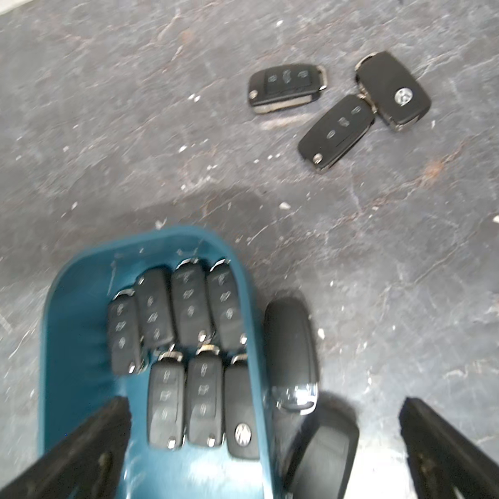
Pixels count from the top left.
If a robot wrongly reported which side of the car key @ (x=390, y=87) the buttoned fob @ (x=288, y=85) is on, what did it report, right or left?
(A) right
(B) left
(A)
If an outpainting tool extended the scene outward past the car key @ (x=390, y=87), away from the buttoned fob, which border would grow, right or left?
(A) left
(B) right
(B)
